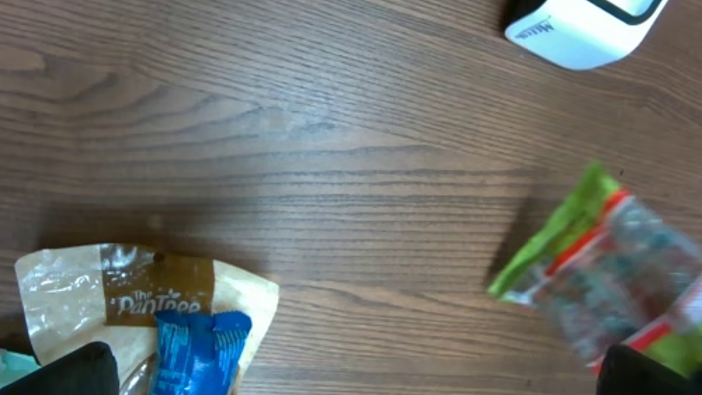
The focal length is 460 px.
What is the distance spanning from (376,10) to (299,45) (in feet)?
0.21

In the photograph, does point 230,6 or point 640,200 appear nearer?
point 230,6

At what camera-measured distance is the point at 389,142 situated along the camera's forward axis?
35.4 cm

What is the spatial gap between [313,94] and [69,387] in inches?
10.89

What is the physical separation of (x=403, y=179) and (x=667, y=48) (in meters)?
0.29

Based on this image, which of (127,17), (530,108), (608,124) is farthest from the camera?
(608,124)

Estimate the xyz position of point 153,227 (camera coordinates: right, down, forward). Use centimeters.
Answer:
(-13.4, 2.0, 30.9)

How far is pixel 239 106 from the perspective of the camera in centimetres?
31.6

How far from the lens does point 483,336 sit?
410mm

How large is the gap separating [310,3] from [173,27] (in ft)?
0.31

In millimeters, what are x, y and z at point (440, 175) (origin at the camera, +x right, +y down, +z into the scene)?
(72, -18, 372)

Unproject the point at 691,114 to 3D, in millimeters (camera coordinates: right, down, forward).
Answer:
(338, -82, 450)

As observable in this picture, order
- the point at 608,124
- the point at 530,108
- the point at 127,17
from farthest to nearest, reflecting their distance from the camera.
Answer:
the point at 608,124 > the point at 530,108 > the point at 127,17

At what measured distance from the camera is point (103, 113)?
0.952 ft

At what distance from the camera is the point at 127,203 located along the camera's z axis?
302mm

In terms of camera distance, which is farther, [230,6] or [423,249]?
[423,249]

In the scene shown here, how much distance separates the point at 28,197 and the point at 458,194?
307mm

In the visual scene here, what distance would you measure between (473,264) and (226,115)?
0.780 ft

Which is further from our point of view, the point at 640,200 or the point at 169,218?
the point at 640,200

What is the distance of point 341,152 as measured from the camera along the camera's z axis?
343mm

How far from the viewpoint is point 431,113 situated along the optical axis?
36.2 centimetres

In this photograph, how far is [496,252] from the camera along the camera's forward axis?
1.315 feet

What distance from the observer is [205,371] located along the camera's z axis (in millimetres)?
256
